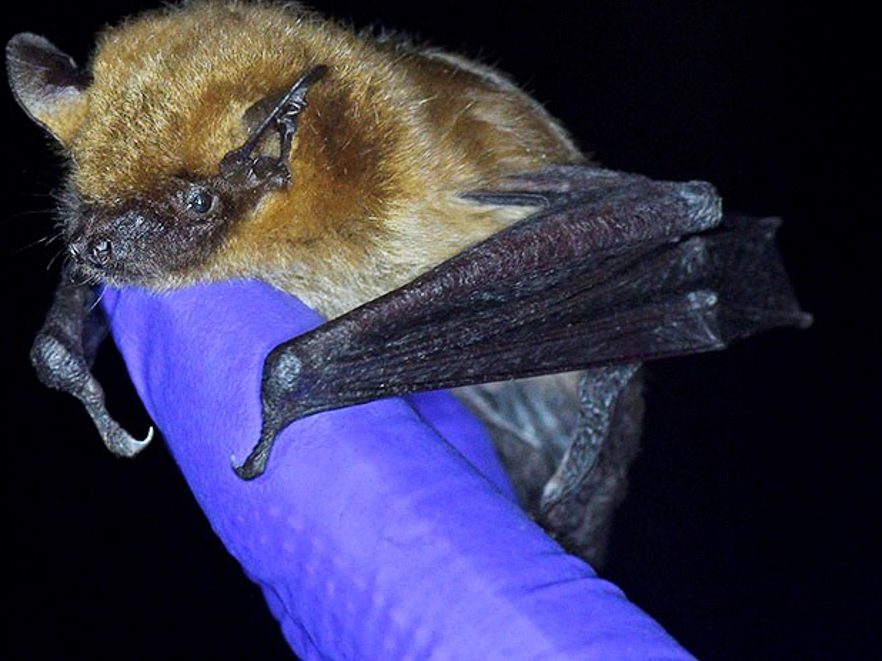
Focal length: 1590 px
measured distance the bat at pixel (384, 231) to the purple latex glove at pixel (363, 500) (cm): 2.5
